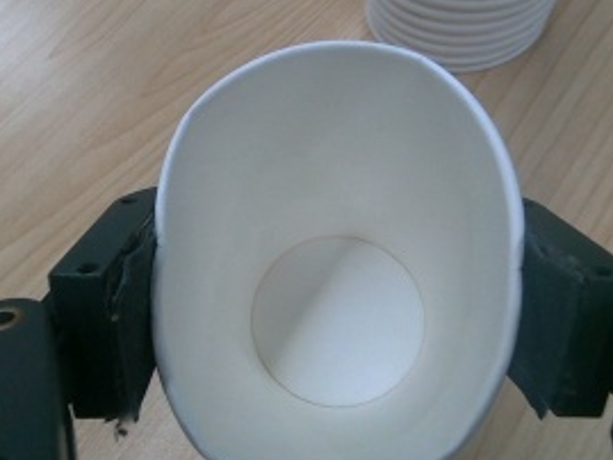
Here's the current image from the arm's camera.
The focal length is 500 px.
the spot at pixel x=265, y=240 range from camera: 0.135 m
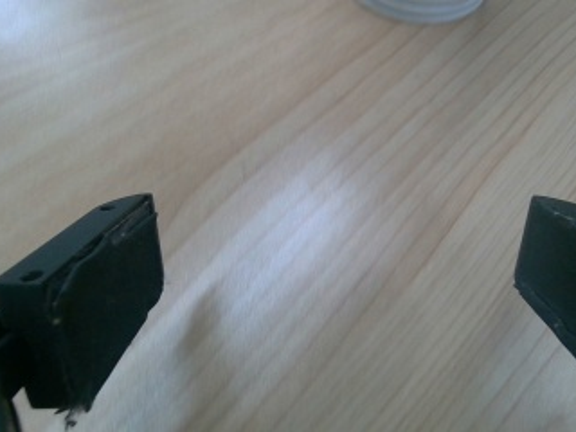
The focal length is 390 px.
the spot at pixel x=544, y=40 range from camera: 0.171 m
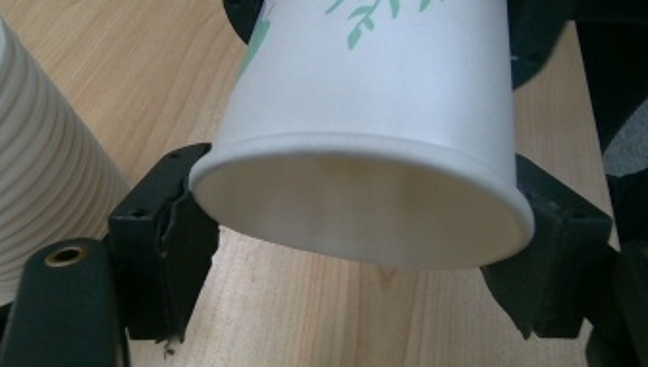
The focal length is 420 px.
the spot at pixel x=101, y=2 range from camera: 0.284 m
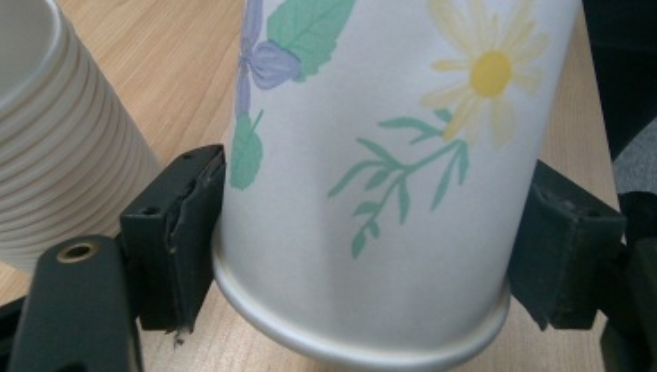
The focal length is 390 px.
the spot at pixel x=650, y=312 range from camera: 0.059 m
